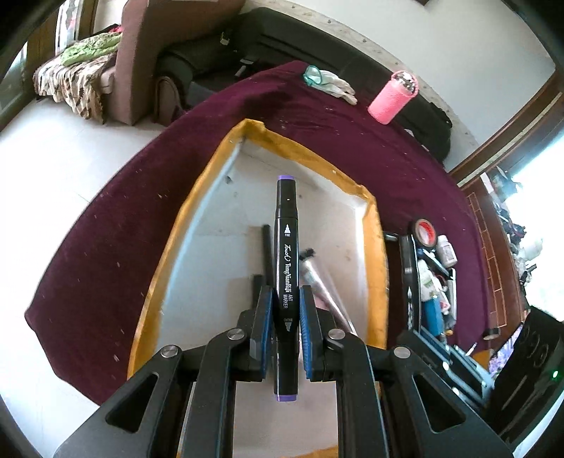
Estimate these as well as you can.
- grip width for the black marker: 0.012 m.
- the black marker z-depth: 0.111 m.
